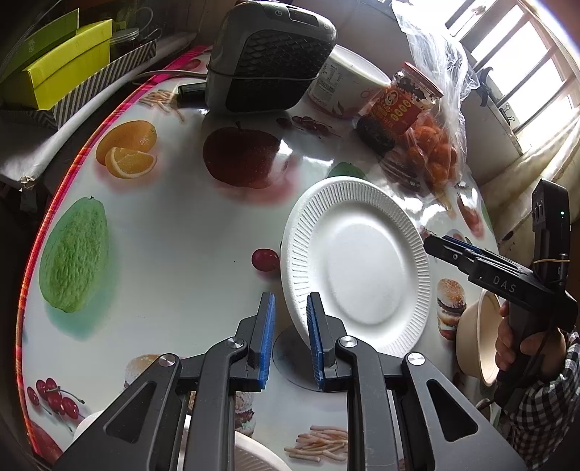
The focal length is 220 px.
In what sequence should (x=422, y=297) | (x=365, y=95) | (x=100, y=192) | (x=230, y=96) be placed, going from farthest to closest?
(x=365, y=95)
(x=422, y=297)
(x=230, y=96)
(x=100, y=192)

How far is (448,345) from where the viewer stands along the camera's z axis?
0.200 meters

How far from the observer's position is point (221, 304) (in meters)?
0.142

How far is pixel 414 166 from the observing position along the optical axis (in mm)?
304

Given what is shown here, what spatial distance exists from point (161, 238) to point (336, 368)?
0.457 feet

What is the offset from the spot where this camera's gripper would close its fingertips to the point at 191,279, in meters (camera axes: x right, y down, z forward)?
(-0.066, -0.010, 0.010)

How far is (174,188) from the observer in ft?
0.522

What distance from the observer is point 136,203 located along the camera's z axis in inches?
5.60

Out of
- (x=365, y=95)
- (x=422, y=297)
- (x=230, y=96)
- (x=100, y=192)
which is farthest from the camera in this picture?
(x=365, y=95)

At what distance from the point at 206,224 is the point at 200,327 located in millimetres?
75

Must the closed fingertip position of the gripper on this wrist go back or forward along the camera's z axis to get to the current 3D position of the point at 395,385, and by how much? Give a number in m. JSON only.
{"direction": "back", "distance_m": 0.068}

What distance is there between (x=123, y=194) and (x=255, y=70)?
15.3 cm

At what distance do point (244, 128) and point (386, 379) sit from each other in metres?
0.240

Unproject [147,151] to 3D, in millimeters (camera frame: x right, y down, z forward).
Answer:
(-128, -83, 160)

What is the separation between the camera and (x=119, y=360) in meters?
0.100

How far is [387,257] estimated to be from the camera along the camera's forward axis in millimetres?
205

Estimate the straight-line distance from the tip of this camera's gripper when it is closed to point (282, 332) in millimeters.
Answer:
34

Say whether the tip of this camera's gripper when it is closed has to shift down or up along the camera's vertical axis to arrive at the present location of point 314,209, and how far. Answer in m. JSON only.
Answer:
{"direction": "up", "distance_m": 0.061}

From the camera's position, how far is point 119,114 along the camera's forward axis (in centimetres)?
16.3

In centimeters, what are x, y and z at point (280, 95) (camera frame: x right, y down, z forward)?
(-0.8, -15.6, 19.9)

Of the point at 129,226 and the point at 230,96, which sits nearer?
the point at 129,226

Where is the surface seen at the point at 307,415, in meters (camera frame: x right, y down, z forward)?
(0.014, 0.127, 0.128)

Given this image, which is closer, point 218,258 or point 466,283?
point 218,258

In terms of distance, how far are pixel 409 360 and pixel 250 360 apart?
0.190ft

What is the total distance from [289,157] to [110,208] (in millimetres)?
174

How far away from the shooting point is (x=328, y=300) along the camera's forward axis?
0.538 ft
